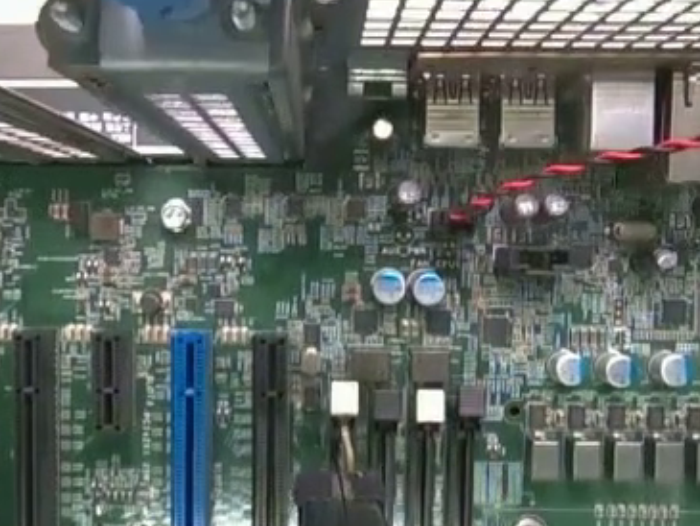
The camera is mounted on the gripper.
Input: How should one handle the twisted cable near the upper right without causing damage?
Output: Move it gently and avoid pulling on the wires, so that neither the cable nor its connection is strained.
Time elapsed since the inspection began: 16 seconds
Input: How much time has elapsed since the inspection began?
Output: Sixteen seconds (16 s) have elapsed since the inspection began.
Input: Estimate the real-world distance between the spot at (568, 323) and the motherboard near (269, 288). Roughly is fine. Reply in plain English.
Output: Straight line: 8 cm.
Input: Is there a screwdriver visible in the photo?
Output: No, there is not.
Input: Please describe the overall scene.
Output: The photo shows the inside of an electronic device, with a green circuit board covered in small components. Several long slots, one of them blue, stand along the lower left, and a twisted red and black cable crosses the upper right. Metal ports and a bright perforated grille are visible along the top.
Input: At what distance from the camera does the spot at (257, 269) appear? Roughly is fine. Reply in plain English.
Output: I'd estimate 20 cm.
